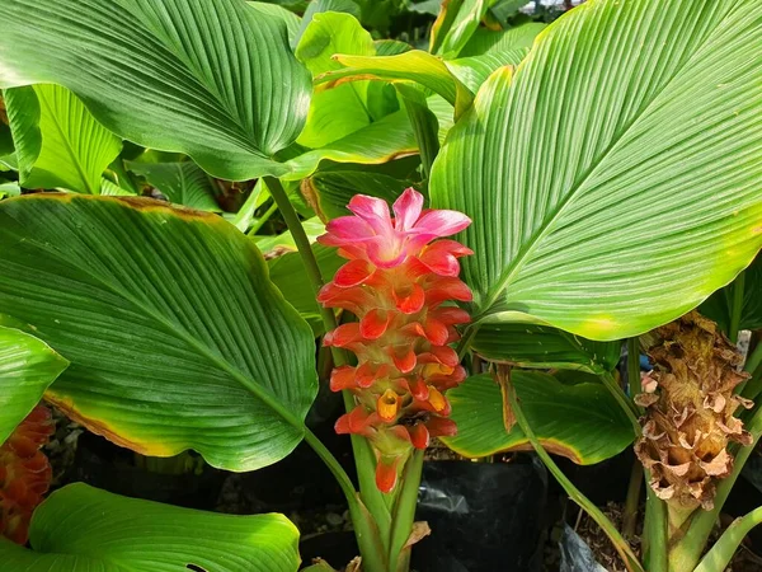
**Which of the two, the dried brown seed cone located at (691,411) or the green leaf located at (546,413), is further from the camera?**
green leaf

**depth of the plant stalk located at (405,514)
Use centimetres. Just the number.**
70.5

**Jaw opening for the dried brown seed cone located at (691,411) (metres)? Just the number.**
0.070

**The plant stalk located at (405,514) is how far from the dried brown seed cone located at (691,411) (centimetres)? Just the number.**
19.4

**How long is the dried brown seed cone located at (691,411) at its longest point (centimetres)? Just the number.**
11.9

